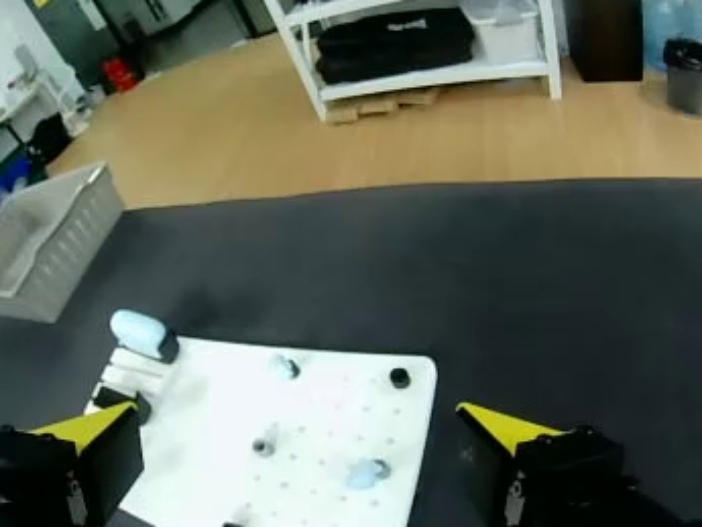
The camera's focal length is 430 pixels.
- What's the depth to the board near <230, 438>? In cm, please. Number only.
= 28.0
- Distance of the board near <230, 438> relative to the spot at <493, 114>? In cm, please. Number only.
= 177.0
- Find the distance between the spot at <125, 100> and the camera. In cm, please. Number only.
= 386.6
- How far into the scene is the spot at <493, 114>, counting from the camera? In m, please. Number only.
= 1.714
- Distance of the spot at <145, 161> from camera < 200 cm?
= no
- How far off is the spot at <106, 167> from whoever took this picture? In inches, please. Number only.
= 21.0
